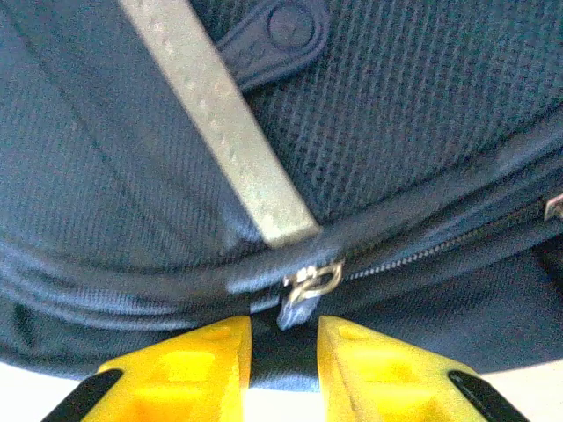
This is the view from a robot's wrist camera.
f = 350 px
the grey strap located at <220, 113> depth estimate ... 2.7 inches
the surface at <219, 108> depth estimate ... 2.7 inches
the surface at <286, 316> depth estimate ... 3.5 inches
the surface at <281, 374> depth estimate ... 3.7 inches
